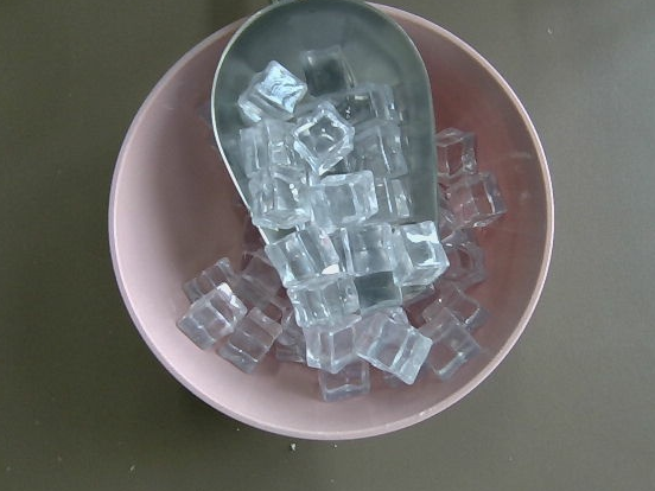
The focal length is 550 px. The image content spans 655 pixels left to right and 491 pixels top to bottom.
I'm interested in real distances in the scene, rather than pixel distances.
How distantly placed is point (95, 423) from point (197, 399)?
0.064m

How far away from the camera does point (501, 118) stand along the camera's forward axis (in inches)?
10.15

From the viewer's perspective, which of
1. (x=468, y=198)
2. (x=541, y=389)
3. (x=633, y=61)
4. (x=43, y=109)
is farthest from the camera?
(x=43, y=109)

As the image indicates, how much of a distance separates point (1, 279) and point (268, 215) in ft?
0.685

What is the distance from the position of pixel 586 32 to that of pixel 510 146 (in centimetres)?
14.6

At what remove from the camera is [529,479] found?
316 millimetres

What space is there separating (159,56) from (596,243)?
0.302 meters

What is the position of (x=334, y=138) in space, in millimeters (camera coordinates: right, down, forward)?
(3, -48, 247)

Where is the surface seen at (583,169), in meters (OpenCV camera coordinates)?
(0.159, -0.048, 0.337)

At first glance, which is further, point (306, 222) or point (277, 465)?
point (277, 465)

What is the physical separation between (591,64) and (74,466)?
407 millimetres

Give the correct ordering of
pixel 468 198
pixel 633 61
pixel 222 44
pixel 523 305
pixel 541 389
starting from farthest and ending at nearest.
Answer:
1. pixel 633 61
2. pixel 541 389
3. pixel 468 198
4. pixel 222 44
5. pixel 523 305

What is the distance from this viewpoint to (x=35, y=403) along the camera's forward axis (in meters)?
0.342

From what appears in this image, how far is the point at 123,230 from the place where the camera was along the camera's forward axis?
0.256 meters

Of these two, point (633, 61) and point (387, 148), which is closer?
point (387, 148)

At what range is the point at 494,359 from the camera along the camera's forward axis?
0.761 feet

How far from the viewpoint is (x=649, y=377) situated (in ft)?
1.045

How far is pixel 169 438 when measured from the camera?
0.334 metres

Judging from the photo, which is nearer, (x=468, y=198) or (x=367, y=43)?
(x=367, y=43)

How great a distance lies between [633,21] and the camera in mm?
345

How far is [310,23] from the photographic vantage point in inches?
9.65

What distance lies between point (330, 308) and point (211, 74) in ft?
0.424

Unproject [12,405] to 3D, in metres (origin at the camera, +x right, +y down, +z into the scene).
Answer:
(-0.194, 0.099, 0.343)
